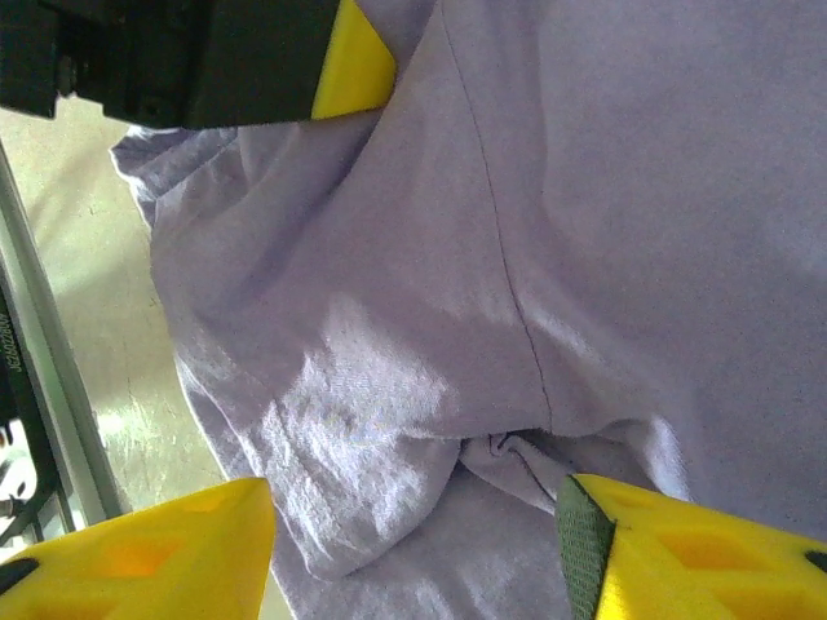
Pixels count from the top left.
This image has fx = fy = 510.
Operator: How far left or right should I steer the arm to line up with the cloth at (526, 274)?
Robot: right by 0.031 metres
Operator: Estimate the vertical offset, in the gripper frame, from the end-effector axis to the cloth.
Robot: up by 0.020 metres
Operator: How far forward of the tool tip is the cloth, along the tool axis?
Robot: 0.062 metres
